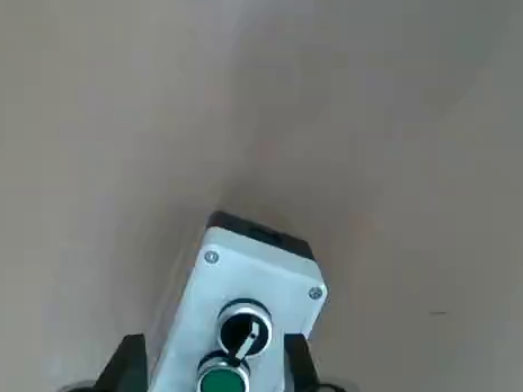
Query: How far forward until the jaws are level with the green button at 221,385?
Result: 5.1 cm
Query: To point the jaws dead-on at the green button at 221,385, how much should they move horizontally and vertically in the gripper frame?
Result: 0.1 cm to the left, then 4.3 cm down
